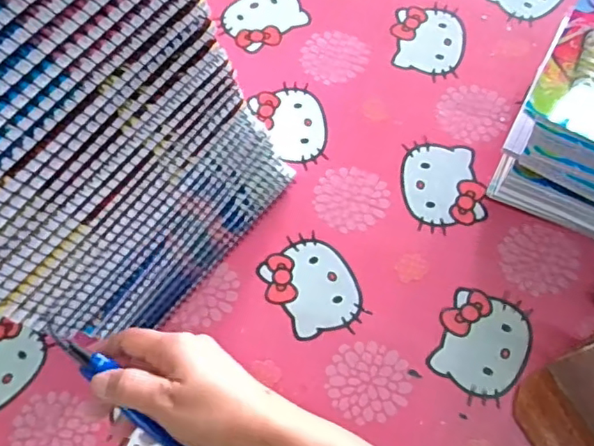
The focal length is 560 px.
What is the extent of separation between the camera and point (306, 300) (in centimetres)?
47.0

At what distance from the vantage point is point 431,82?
1.739ft

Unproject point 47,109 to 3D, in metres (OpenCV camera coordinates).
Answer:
(-0.113, -0.052, 0.273)

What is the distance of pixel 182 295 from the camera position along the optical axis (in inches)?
18.82

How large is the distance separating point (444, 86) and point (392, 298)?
0.216 metres

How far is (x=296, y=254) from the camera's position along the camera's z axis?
0.486 m

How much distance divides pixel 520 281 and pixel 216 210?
0.842ft

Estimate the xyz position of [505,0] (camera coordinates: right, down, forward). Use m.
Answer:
(0.215, -0.229, 0.553)

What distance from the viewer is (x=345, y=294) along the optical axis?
46.7cm

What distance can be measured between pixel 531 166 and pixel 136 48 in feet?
0.951

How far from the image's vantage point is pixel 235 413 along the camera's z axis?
31.6cm

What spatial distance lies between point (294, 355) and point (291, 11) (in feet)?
1.150

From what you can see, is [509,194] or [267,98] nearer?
[509,194]

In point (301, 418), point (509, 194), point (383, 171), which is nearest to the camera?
point (301, 418)

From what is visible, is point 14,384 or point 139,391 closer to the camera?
point 139,391

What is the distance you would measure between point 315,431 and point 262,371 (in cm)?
14.4

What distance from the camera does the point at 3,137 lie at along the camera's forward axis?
0.263m

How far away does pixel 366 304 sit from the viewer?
0.462m

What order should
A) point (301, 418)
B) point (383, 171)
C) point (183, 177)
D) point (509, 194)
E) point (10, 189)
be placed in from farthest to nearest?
point (383, 171) → point (509, 194) → point (183, 177) → point (301, 418) → point (10, 189)

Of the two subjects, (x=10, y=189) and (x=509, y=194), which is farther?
(x=509, y=194)

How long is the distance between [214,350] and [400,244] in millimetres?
195

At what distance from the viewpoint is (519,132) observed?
0.428 m

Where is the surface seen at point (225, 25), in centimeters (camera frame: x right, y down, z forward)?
(-7.1, -20.2, 58.6)
